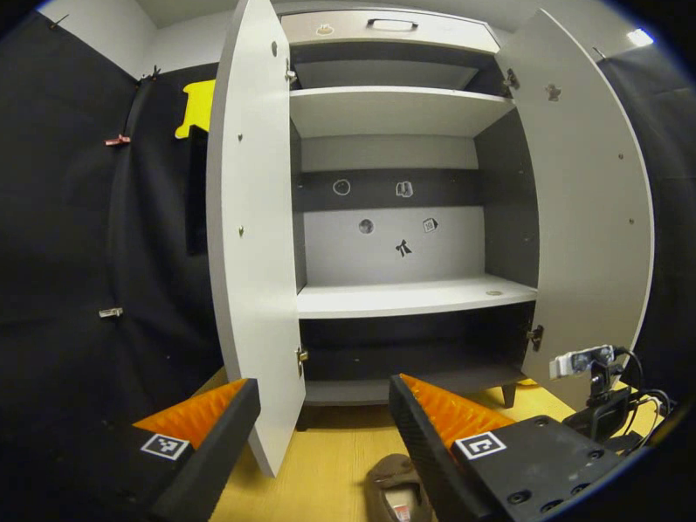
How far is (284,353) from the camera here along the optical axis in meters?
0.355

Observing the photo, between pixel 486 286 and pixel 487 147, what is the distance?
1.329 ft

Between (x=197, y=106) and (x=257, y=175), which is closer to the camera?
(x=257, y=175)

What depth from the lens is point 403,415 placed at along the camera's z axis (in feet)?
0.378

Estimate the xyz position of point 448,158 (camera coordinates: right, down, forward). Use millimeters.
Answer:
(288, -321, 700)

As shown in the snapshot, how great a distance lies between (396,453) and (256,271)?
47.5cm

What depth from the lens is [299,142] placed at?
2.103ft

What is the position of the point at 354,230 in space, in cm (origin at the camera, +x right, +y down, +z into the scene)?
(1.6, -8.9, 72.3)

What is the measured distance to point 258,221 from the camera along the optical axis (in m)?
0.283

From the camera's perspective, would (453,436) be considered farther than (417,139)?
No

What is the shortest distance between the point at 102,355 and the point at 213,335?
0.446 meters

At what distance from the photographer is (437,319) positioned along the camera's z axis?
728 millimetres

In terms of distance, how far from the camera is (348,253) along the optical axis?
28.70 inches

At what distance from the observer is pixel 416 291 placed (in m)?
0.574

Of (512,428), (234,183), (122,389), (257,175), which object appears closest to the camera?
(512,428)

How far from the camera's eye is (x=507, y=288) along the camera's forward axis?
51.2 centimetres

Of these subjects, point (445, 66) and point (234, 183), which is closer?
point (234, 183)

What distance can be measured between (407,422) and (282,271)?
0.300 metres

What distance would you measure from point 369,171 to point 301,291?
15.50 inches

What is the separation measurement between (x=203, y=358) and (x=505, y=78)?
1353 millimetres

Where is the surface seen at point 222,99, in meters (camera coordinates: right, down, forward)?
(-0.105, -0.157, 0.184)

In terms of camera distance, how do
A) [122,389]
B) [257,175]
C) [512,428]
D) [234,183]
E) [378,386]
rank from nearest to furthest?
[512,428], [234,183], [257,175], [378,386], [122,389]

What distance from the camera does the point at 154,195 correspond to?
0.823m
